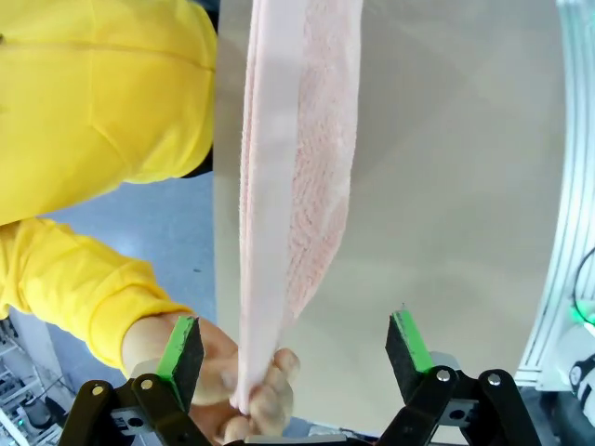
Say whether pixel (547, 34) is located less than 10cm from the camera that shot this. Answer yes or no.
No
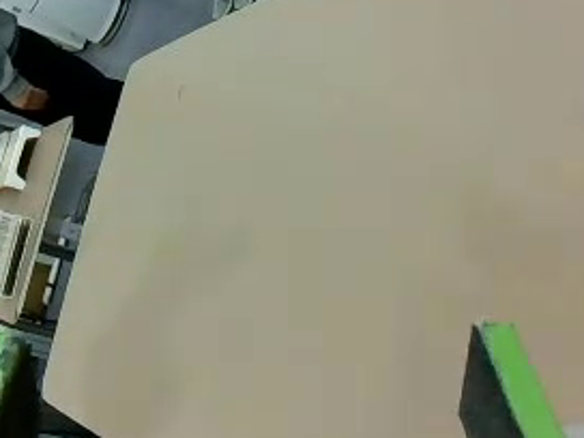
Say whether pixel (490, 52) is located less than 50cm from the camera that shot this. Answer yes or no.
No
